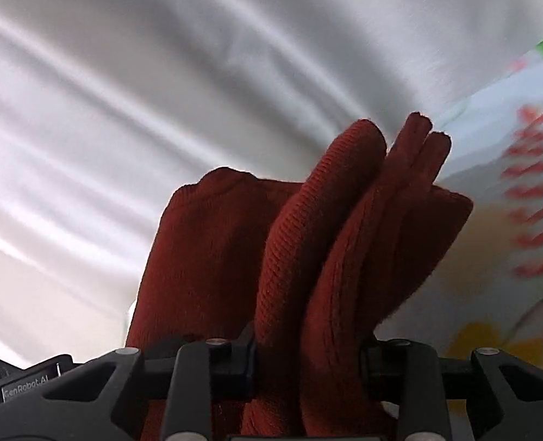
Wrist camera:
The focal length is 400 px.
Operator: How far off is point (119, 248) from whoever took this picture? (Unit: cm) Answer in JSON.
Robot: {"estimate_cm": 69}
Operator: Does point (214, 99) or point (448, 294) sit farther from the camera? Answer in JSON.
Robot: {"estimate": "point (214, 99)"}
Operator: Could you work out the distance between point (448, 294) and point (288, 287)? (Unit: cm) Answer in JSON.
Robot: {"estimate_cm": 16}
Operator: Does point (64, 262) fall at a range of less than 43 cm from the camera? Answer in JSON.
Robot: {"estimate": false}
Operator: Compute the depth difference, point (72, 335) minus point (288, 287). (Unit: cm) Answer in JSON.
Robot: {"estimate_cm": 74}
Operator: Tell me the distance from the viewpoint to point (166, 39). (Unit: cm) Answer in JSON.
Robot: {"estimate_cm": 35}
